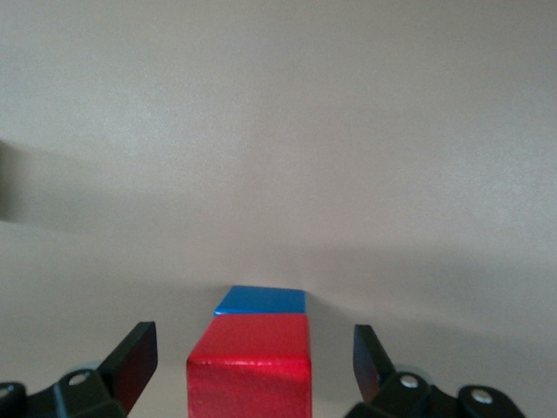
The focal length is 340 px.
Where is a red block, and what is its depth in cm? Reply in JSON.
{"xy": [249, 370], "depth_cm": 13.4}
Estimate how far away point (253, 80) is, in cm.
22.4
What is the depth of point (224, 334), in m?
0.157
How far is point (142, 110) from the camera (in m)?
0.230
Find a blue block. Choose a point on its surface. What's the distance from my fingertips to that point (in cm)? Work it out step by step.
Where the fingertips would meet: at (258, 333), depth ≈ 16.4 cm
Blue block: at (261, 300), depth ≈ 20.5 cm
Ahead = object depth - fingertip depth = 20.5 - 16.4 = 4.1 cm
Right of the fingertips ≈ -0.1 cm
Down from the fingertips ≈ -0.5 cm
Distance = sqrt(ahead^2 + right^2 + down^2) = sqrt(4.1^2 + (-0.1)^2 + (-0.5)^2) = 4.1 cm
